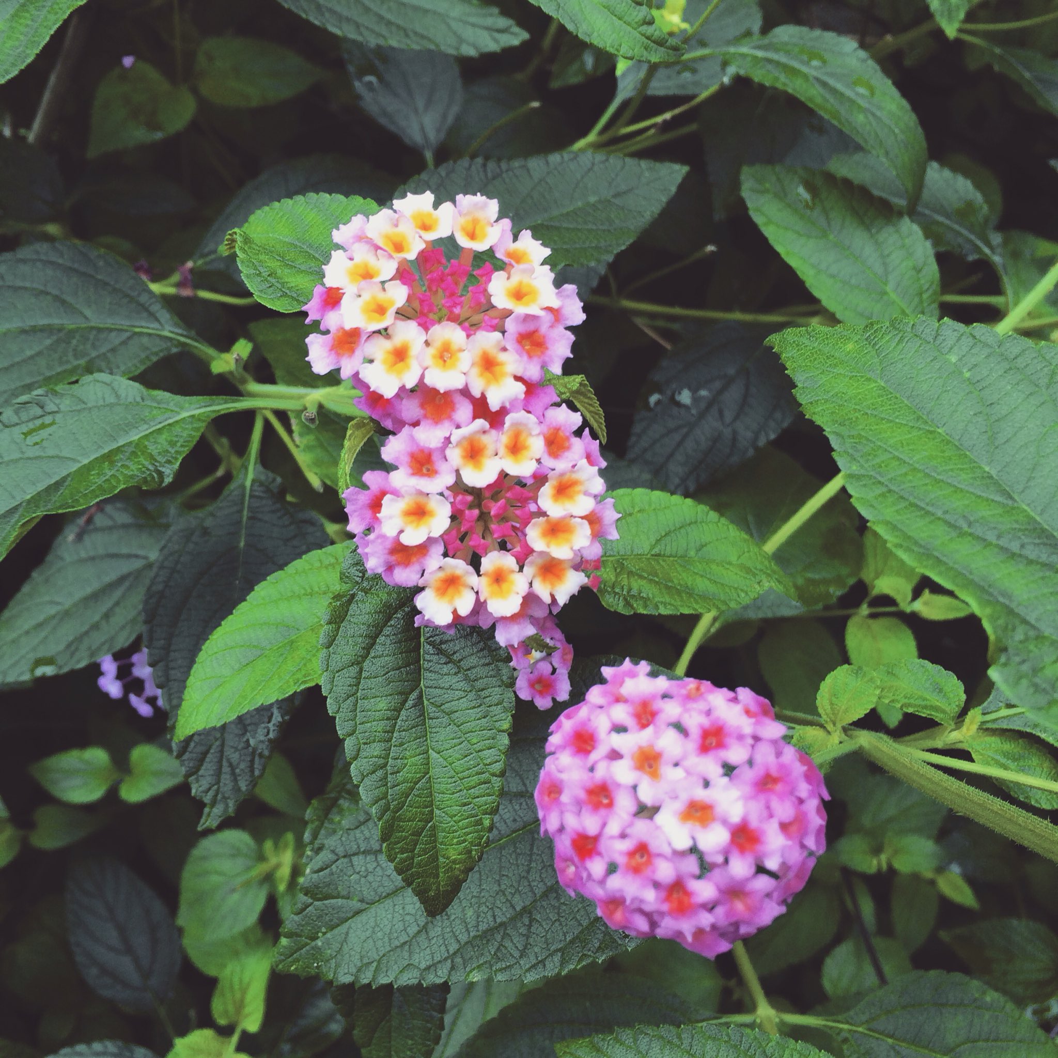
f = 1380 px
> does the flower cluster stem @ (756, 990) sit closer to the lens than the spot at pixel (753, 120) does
Yes.
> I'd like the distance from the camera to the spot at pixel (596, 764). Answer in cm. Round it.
Roughly 15 cm.
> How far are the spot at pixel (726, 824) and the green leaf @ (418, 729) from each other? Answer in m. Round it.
Roughly 0.03 m.
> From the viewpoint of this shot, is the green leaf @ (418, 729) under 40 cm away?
Yes.
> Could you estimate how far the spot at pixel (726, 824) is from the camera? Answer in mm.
Roughly 142 mm.
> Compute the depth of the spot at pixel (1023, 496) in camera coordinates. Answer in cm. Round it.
Roughly 14 cm.
